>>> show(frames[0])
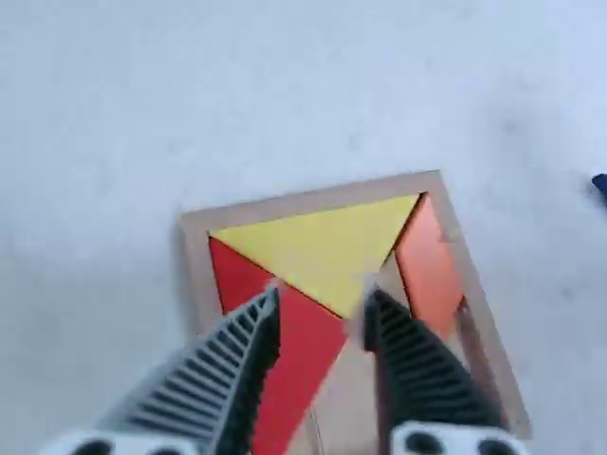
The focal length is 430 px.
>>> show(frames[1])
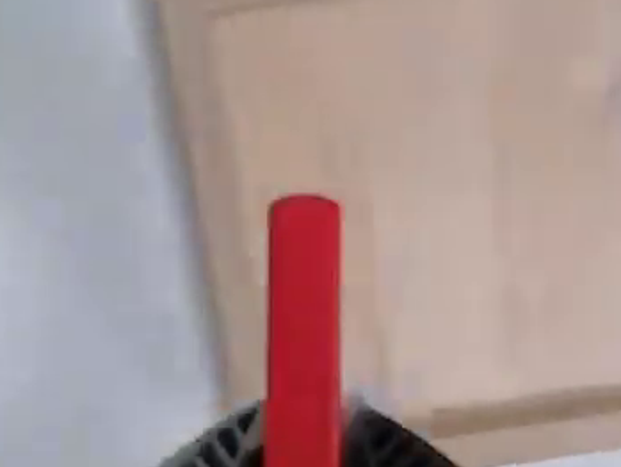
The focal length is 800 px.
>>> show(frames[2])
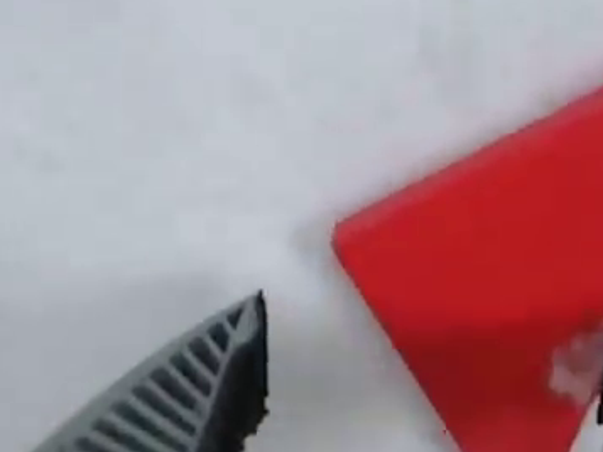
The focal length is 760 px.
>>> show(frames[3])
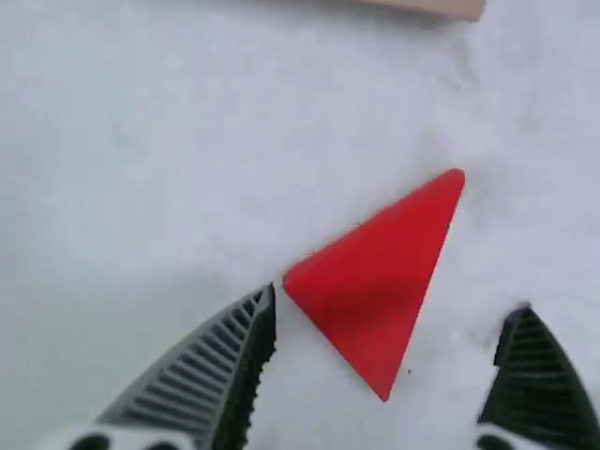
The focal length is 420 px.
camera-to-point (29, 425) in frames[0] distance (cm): 15.3
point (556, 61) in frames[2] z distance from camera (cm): 11.2
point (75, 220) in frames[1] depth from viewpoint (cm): 18.2
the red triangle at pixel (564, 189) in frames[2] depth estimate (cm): 11.4
